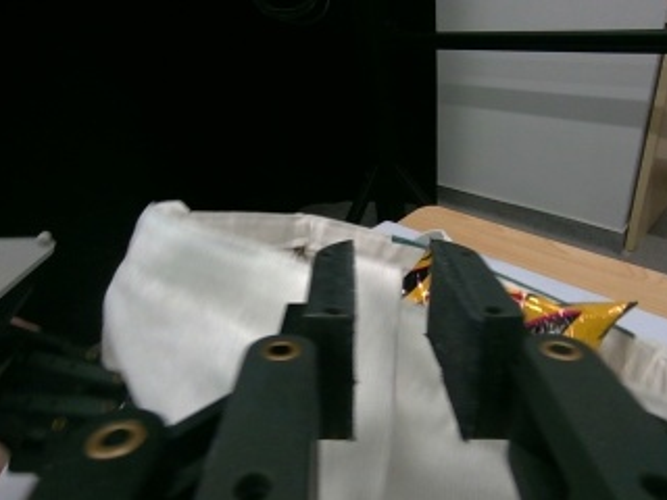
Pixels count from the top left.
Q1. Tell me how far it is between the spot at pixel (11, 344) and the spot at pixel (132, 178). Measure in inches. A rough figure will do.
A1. 39in

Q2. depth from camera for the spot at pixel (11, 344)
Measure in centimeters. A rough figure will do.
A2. 23cm

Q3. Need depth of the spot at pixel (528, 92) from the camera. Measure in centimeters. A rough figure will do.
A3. 137cm

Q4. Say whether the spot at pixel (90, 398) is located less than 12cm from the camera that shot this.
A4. no

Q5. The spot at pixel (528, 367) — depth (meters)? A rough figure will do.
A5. 0.07m

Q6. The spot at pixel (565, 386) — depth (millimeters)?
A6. 60mm

